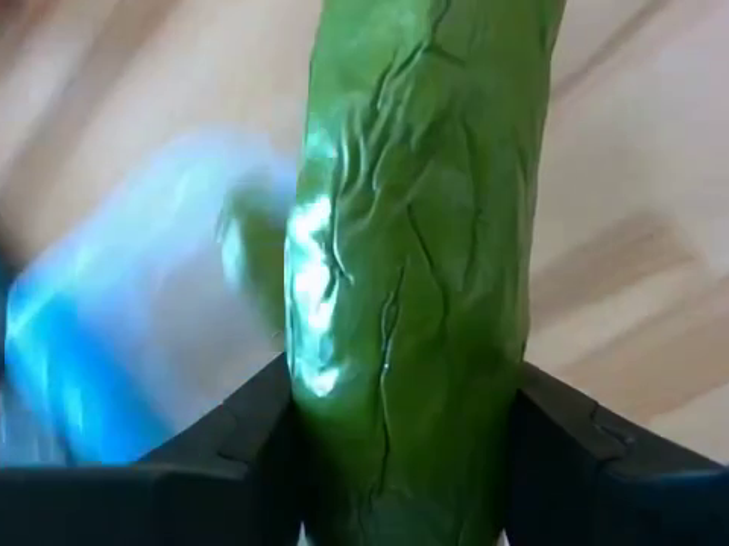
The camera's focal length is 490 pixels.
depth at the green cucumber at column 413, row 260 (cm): 6.7
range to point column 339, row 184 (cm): 7.0
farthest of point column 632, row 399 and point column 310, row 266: point column 632, row 399
